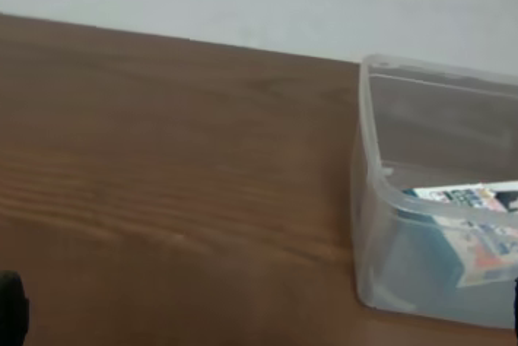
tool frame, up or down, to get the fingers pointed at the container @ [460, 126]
down
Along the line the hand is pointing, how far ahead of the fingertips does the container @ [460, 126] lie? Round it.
30 cm
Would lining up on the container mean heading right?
yep
